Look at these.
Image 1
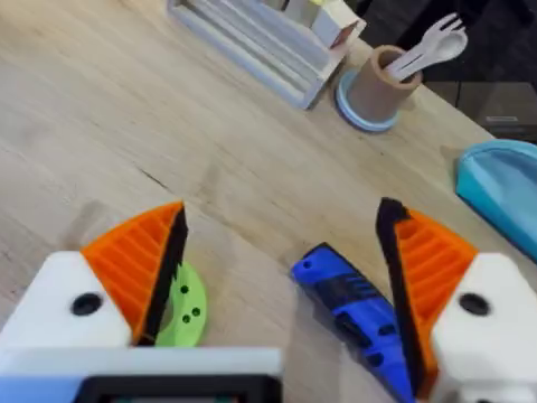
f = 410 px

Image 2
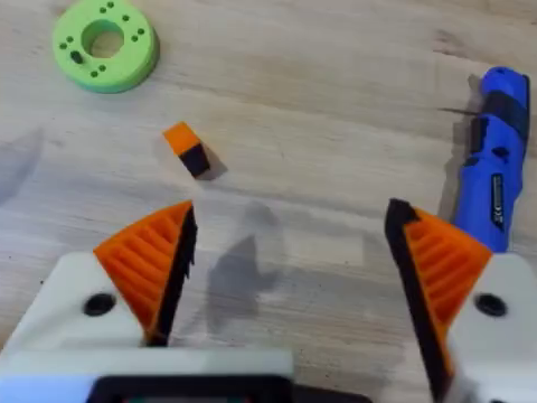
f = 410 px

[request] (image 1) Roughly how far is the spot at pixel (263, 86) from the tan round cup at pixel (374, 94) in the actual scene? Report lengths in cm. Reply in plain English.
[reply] The Euclidean distance from the spot at pixel (263, 86) to the tan round cup at pixel (374, 94) measures 11.6 cm.
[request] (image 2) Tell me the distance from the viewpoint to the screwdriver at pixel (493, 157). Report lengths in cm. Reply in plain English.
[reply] The depth at the screwdriver at pixel (493, 157) is 35.1 cm.
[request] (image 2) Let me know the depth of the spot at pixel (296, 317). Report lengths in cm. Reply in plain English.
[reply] From where the picture was taken, the spot at pixel (296, 317) is about 36.2 cm away.
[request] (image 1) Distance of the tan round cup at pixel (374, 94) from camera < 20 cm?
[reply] No
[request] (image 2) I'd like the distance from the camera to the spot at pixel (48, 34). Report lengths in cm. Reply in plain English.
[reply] In camera coordinates, the spot at pixel (48, 34) has a depth of 39.2 cm.
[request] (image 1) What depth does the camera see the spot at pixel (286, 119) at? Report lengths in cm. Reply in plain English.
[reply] The spot at pixel (286, 119) appears at a camera distance of 43.0 cm.
